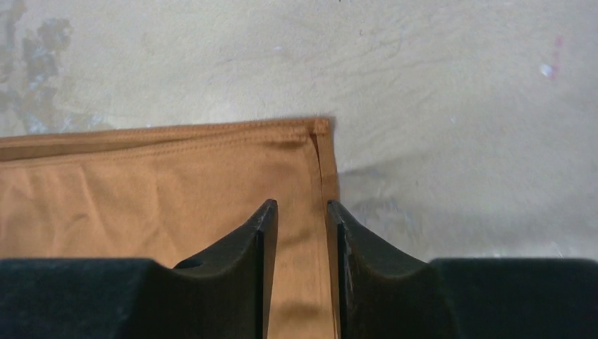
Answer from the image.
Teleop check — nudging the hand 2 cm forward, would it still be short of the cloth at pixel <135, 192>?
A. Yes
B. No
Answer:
A.
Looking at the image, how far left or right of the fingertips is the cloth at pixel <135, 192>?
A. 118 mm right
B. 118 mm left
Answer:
B.
